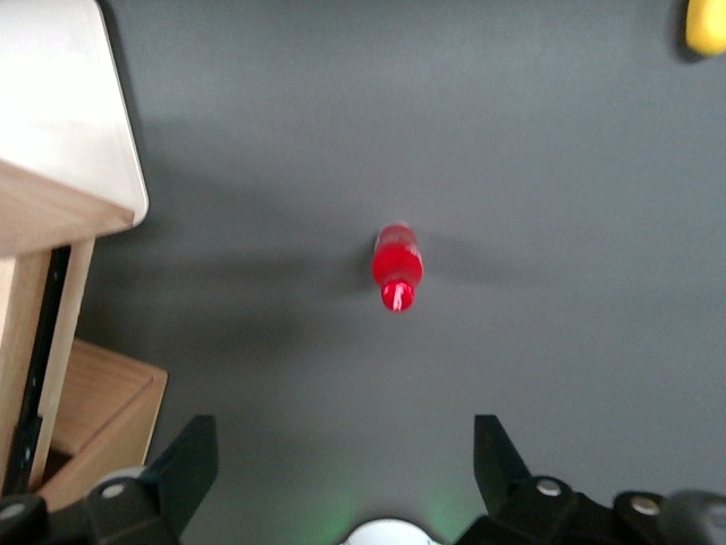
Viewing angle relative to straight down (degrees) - 18°
